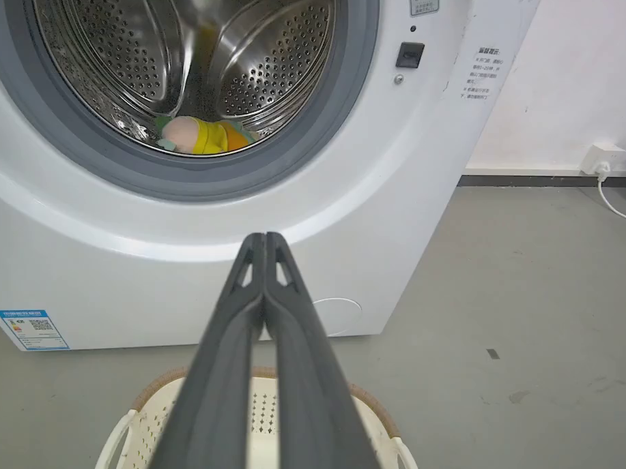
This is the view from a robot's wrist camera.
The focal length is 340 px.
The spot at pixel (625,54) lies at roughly 92.9 centimeters from the camera.
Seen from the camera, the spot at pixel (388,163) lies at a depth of 38.4 centimeters.
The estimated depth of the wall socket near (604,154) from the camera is 109.6 centimeters.
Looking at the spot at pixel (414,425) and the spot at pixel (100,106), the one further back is the spot at pixel (414,425).
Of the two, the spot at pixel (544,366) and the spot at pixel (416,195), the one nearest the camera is the spot at pixel (416,195).
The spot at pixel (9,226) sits 33.0 centimeters from the camera.
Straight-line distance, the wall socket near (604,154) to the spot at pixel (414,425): 107.3 centimeters.
